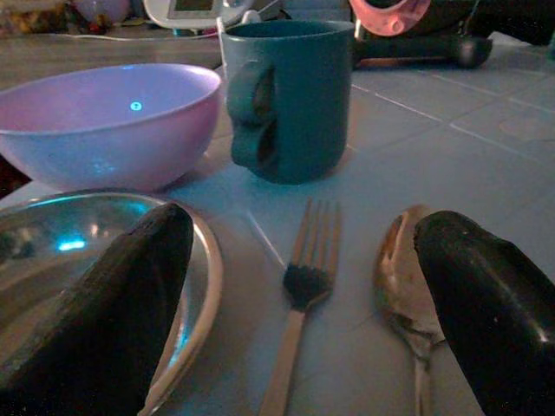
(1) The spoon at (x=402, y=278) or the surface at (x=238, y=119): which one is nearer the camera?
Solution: the spoon at (x=402, y=278)
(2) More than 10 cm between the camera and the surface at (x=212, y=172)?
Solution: yep
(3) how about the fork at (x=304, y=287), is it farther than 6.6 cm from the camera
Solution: yep
